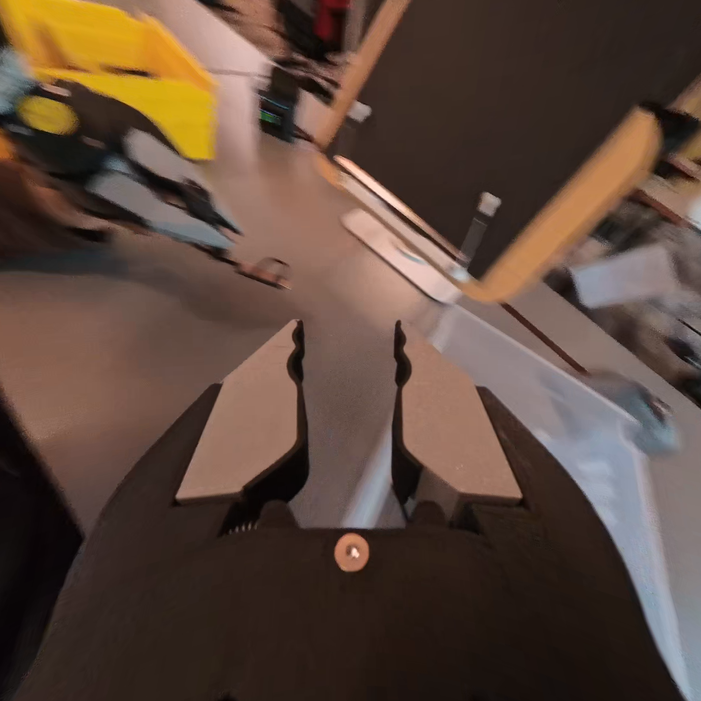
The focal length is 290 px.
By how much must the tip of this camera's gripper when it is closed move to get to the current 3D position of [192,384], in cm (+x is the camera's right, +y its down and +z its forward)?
(-15.1, 4.7, 12.8)

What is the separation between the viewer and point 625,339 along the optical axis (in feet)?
7.075

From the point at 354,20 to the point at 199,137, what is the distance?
2.166 feet

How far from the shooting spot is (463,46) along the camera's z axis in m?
0.336

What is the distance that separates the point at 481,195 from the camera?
353 millimetres

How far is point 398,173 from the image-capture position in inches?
15.04

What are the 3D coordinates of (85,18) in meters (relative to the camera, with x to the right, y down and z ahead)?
(-0.375, -0.470, 0.415)

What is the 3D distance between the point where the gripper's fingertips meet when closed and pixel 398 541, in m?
0.113

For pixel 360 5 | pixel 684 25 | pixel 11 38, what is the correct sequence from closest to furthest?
pixel 11 38 → pixel 684 25 → pixel 360 5

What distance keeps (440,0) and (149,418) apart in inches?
21.36

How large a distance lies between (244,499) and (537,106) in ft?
1.491

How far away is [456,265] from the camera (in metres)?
0.363

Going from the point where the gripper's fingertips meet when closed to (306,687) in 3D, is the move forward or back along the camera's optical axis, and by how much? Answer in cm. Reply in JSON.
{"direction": "back", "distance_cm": 11.6}

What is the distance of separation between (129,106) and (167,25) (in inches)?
31.93

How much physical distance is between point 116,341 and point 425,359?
0.307m

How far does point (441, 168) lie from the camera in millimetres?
363

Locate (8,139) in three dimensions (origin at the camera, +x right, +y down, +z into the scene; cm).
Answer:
(-23.7, -14.7, 20.5)

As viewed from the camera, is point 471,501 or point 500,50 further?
point 500,50

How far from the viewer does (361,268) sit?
1.484 ft

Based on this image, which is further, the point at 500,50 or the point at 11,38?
the point at 500,50

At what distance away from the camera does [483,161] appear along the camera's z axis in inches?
13.63

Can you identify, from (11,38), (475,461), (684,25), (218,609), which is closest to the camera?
(218,609)

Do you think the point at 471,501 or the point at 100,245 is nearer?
the point at 471,501

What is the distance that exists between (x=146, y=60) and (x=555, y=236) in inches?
26.79

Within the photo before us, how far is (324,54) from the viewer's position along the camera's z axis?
213.7cm

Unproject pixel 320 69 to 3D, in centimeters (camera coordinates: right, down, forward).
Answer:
(-29.1, -267.8, 280.7)

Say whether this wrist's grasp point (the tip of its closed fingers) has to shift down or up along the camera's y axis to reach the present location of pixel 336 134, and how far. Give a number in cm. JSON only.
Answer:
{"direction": "up", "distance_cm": 28.2}
